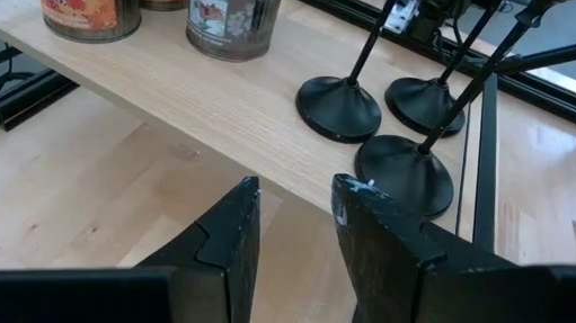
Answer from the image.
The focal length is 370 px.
Q: Which way, and how far, should the hand shift sideways to be centered on the holders at (340, 106)?
(A) right: 49 mm
(B) left: 49 mm
A: A
Q: Estimate how much forward motion is left before the fingertips draw level with the holders at (340, 106).
(A) 104 mm
(B) 245 mm
(C) 160 mm
(D) 68 mm
A: C
